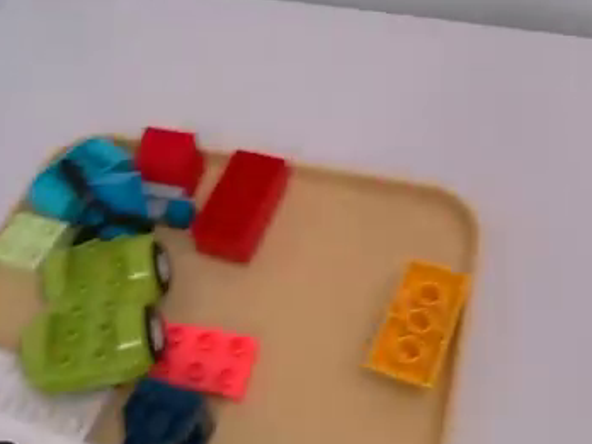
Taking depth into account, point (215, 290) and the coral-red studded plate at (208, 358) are 4.7 cm apart.
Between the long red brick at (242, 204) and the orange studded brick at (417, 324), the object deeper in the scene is the long red brick.
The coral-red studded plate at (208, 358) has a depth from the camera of 32.9 cm.
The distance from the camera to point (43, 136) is 45.8 cm.
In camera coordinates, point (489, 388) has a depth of 31.6 cm.
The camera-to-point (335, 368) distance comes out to 32.9 cm.
